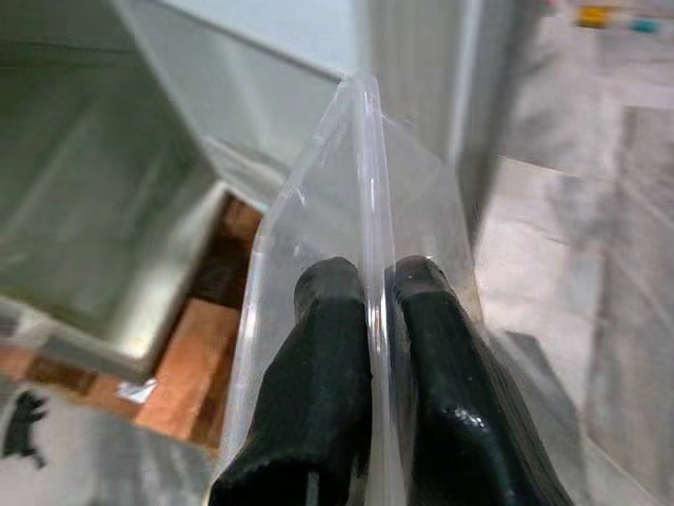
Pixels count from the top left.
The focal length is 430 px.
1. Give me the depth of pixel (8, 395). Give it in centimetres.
85.0 centimetres, roughly.
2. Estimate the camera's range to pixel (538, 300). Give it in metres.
Depth: 0.847 metres.
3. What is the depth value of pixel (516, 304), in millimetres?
Pixel (516, 304) sits about 849 millimetres away.
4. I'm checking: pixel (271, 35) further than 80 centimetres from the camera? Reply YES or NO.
NO
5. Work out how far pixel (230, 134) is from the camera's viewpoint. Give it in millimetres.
Roughly 611 millimetres from the viewpoint.
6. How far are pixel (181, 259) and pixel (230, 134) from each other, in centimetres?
The distance is about 21.9 centimetres.
